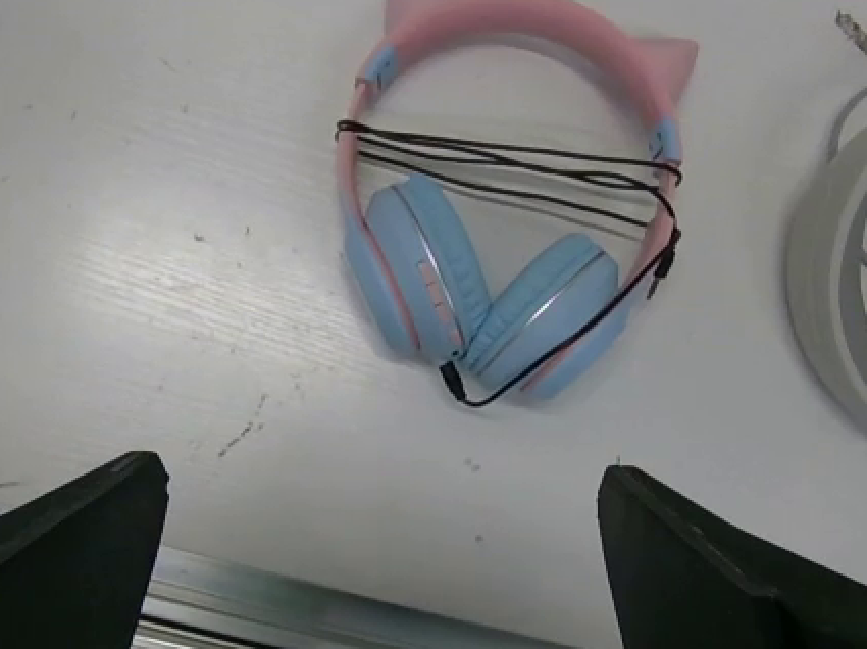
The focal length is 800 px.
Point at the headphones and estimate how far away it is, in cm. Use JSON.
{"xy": [557, 317], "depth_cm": 36.6}
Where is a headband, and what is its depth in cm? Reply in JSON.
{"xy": [825, 243], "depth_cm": 41.2}
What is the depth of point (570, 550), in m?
0.443
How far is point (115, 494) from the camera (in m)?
0.127
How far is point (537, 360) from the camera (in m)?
0.370
